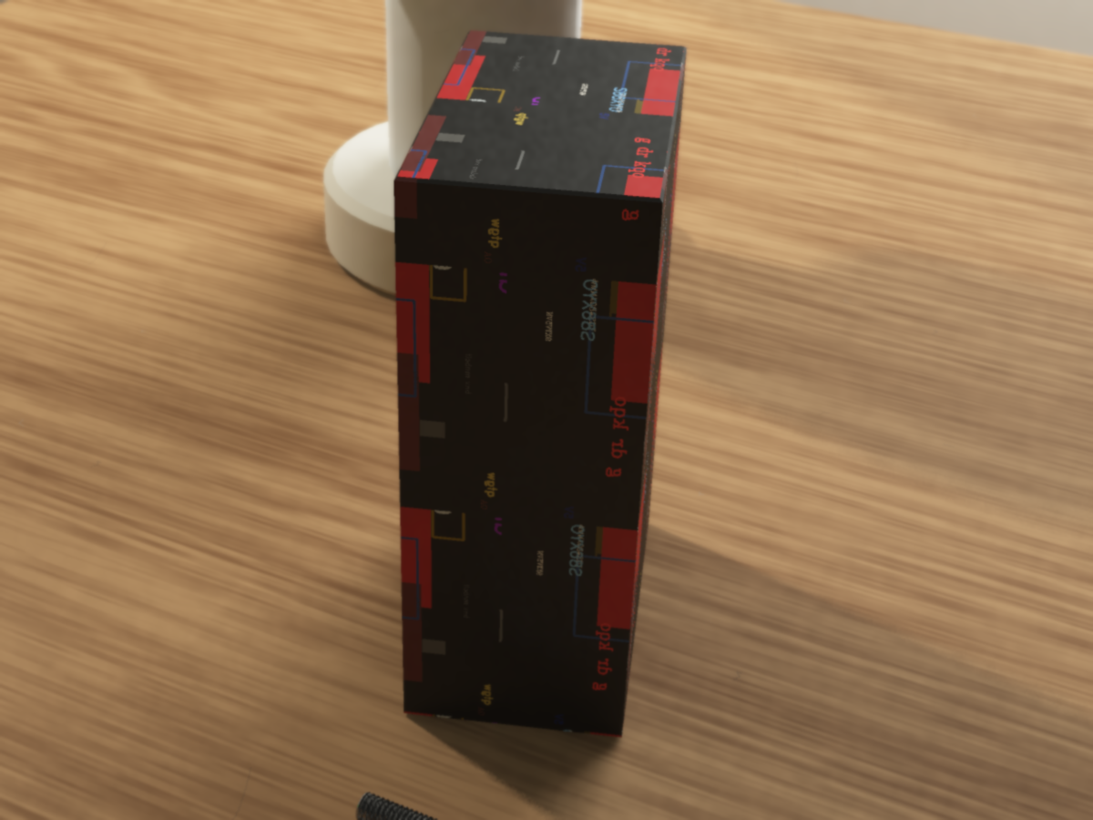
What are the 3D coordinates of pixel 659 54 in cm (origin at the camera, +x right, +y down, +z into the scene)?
(3.1, -9.6, 44.2)

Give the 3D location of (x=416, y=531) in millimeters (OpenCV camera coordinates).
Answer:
(-33, 31, 420)

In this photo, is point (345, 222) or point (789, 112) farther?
point (789, 112)

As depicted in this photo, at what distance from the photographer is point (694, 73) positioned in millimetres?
888

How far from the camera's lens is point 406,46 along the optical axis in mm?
635

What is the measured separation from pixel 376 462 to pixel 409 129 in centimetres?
16.0

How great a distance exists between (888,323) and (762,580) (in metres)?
0.183

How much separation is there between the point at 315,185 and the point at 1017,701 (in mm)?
415

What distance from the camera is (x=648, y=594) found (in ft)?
1.651

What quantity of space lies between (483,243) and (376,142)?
0.345 metres

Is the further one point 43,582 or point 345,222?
point 345,222

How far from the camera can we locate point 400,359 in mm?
393

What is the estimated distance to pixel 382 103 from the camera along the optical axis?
32.94 inches

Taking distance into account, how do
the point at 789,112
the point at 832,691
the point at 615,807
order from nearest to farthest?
the point at 615,807
the point at 832,691
the point at 789,112

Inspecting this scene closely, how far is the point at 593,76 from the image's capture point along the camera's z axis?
16.75 inches

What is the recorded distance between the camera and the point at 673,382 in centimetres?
61.1

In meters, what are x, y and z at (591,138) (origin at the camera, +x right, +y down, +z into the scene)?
(0.011, -0.065, 0.391)

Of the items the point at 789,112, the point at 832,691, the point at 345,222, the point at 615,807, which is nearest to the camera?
the point at 615,807

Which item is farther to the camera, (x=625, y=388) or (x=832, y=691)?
(x=832, y=691)

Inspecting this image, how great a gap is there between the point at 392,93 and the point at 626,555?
1.000ft

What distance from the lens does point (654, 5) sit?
3.228ft

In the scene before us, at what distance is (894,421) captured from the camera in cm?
59.3

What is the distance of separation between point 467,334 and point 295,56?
0.546 meters
